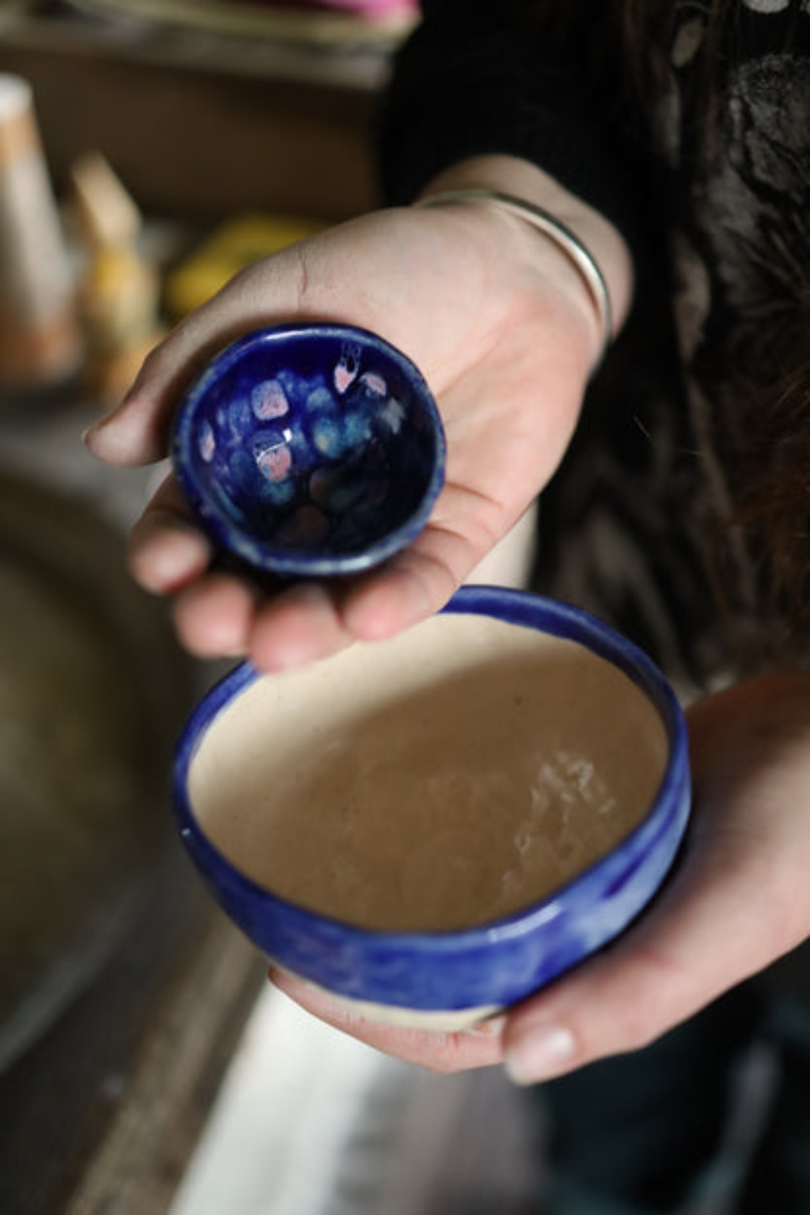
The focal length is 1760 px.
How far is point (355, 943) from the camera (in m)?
0.369
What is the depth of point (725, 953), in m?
0.399
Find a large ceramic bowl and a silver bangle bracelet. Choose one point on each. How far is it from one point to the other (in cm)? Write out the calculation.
Large ceramic bowl: pixel (439, 805), depth ≈ 46.7 cm
Silver bangle bracelet: pixel (553, 234), depth ≈ 49.9 cm
Gap in the image plane ≈ 16.2 cm
Depth gap = 49.9 − 46.7 = 3.2 cm
Total distance = √(gap in the image plane² + depth gap²) = √(16.2² + 3.2²) = 16.5 cm
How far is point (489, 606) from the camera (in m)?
0.439
